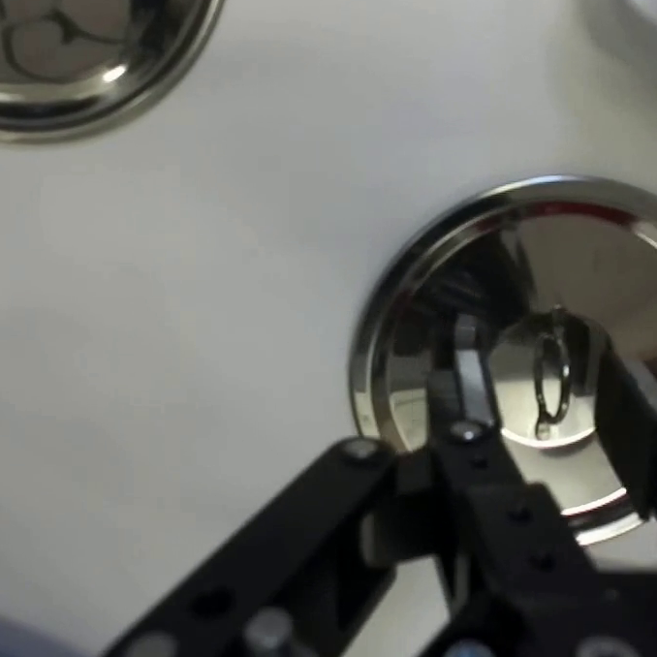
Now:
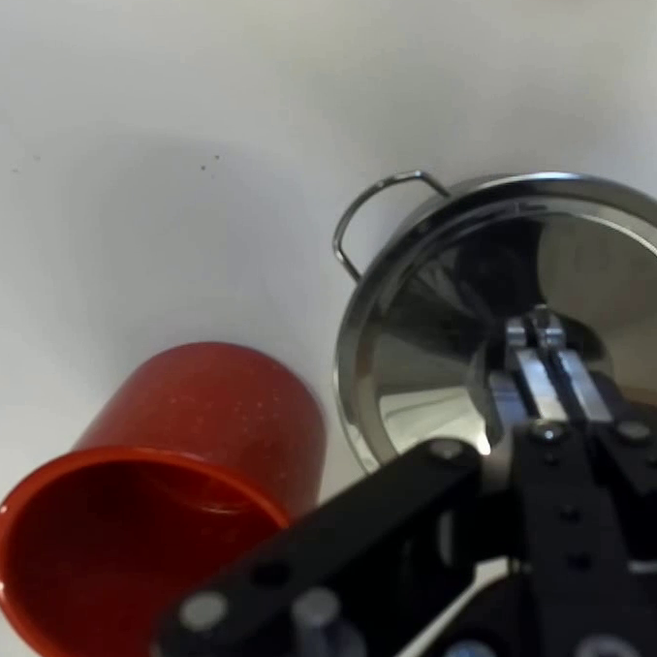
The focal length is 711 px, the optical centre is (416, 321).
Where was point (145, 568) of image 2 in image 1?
out of view
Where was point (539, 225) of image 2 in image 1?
moved
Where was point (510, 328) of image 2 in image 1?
moved
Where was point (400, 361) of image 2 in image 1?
moved
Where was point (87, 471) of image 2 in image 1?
out of view
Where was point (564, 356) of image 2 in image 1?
moved
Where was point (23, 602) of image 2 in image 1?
out of view
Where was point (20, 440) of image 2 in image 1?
out of view
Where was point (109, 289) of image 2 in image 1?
out of view
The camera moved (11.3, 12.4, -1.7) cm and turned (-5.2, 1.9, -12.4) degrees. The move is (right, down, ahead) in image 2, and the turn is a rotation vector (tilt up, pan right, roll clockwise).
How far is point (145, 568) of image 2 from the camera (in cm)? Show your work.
In image 1: out of view, so can't triangulate
Estimated depth ≈ 25.1 cm
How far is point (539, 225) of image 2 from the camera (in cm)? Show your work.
In image 1: it moved, so can't triangulate
Estimated depth ≈ 17.9 cm
